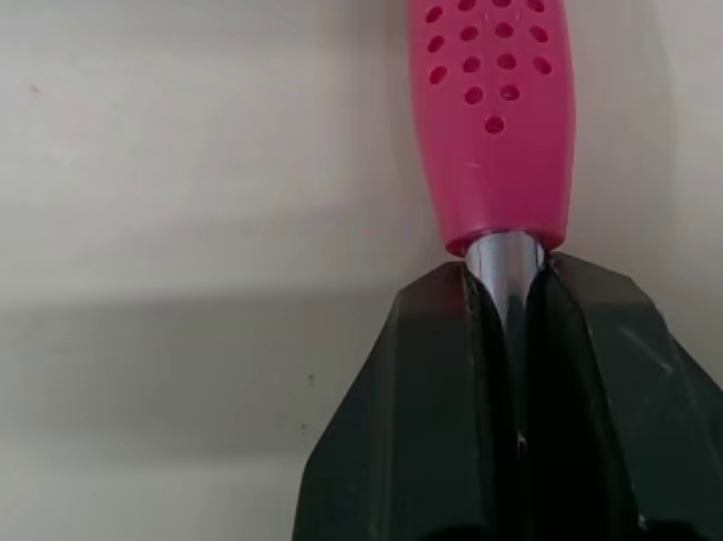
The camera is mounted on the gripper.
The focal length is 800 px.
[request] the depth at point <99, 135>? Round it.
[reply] 11 centimetres.
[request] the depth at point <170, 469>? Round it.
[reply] 10 centimetres.
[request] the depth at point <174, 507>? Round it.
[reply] 10 centimetres.
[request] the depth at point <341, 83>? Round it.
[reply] 12 centimetres.
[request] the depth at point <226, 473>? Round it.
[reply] 10 centimetres.
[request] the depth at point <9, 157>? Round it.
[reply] 11 centimetres.
